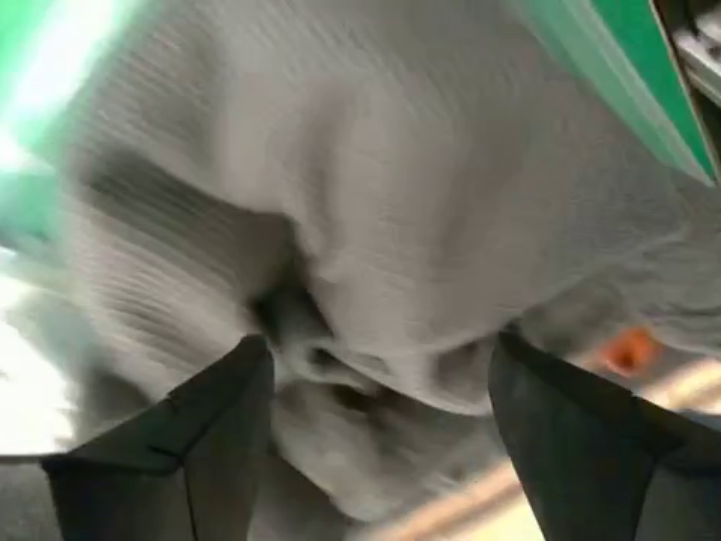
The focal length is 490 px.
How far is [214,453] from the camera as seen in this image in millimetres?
66

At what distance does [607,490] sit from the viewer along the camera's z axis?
6.7cm

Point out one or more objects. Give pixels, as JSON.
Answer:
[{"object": "dark grey towel", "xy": [346, 196]}]

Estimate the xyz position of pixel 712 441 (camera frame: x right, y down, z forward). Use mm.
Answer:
(44, 21, 63)

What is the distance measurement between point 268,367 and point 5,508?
0.199 ft

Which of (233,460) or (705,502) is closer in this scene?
(705,502)

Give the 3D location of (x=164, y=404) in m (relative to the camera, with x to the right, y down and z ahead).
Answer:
(-0.029, 0.020, 0.070)

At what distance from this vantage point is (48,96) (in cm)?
25.2

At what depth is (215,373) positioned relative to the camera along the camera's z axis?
0.08 metres

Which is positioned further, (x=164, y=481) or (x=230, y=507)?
(x=230, y=507)

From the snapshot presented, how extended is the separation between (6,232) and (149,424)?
0.28 m

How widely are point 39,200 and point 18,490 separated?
293 mm

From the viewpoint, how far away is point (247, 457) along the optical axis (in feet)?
0.27

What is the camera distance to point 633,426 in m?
0.07

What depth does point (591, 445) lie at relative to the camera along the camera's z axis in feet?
0.23

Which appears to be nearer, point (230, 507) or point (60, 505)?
point (60, 505)

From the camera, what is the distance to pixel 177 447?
0.06m
